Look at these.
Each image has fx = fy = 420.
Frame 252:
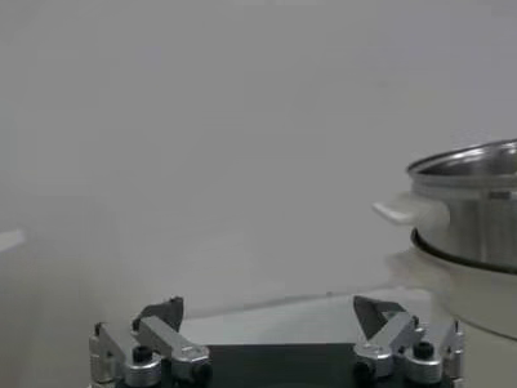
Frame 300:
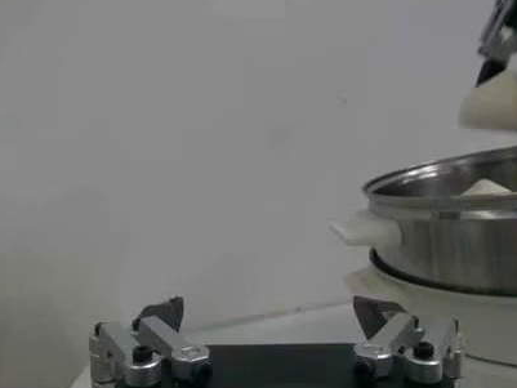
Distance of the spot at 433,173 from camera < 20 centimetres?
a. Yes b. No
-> b.
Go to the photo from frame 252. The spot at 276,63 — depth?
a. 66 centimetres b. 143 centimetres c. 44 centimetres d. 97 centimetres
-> a.
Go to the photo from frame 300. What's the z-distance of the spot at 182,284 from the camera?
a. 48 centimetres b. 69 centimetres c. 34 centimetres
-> b.
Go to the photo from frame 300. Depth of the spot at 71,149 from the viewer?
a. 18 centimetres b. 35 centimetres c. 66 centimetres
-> c.
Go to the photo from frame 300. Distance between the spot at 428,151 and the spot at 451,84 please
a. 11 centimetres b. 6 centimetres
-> a.
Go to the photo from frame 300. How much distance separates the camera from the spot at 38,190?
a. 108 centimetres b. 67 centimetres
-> b.
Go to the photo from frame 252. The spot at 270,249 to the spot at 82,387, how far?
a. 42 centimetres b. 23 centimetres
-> a.
